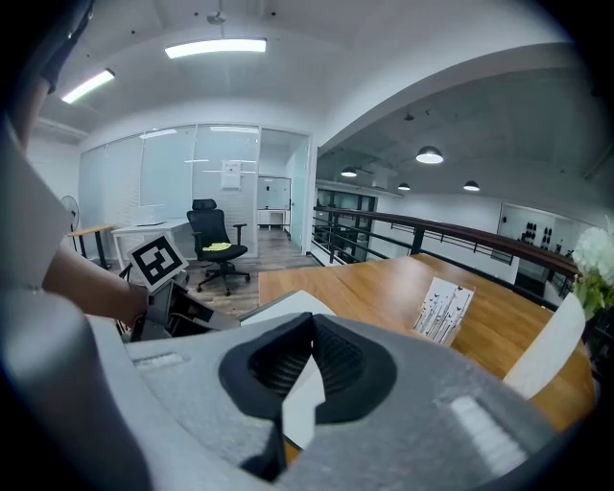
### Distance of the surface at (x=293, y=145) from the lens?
It's 2850 mm away.

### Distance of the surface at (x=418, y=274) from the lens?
It's 538 mm away.

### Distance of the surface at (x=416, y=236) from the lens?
It's 993 mm away.

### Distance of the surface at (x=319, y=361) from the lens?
It's 87 mm away.

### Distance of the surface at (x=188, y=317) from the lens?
It's 159 mm away.

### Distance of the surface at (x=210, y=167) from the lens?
It's 2021 mm away.

